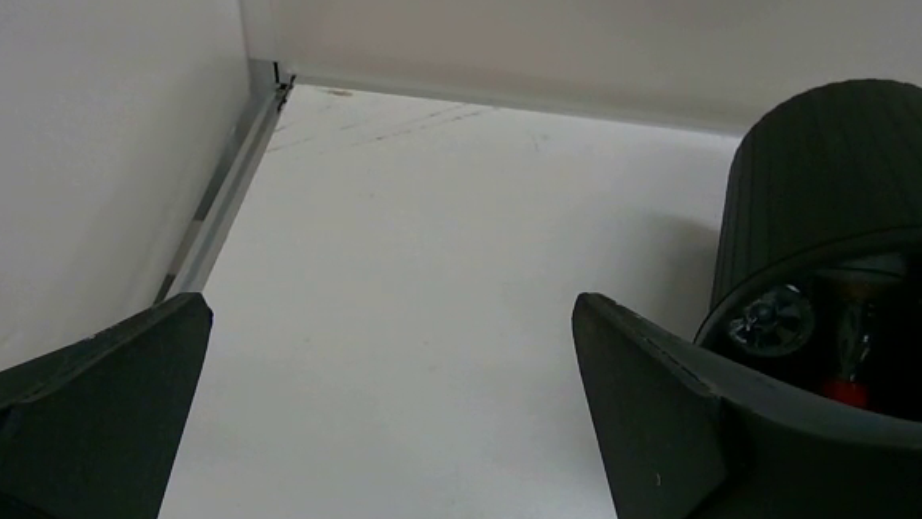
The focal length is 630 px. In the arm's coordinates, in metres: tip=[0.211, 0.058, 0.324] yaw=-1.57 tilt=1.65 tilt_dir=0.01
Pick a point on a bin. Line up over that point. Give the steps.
Bin: pixel (835, 166)
Spot straight below the gripper: below the image
Offset right in the image ≈ 0.269 m
Offset up in the image ≈ 0.206 m
Image right, in the arm's axes = (cos(yaw), sin(yaw)) = (cos(-1.57), sin(-1.57)) = (0.001, -1.000)
Image up, in the arm's axes = (-sin(yaw), cos(yaw)) = (1.000, 0.001)
Move = offset right × image right + offset up × image up = 0.269 × (0.001, -1.000) + 0.206 × (1.000, 0.001) = (0.206, -0.269) m
Goal = tip + move = (0.211, 0.058) + (0.206, -0.269) = (0.417, -0.211) m
Length of the move = √(0.206² + (-0.269)²) = 0.339 m
Lined up to begin with (within 0.02 m)? 0.339 ≥ 0.02, so no
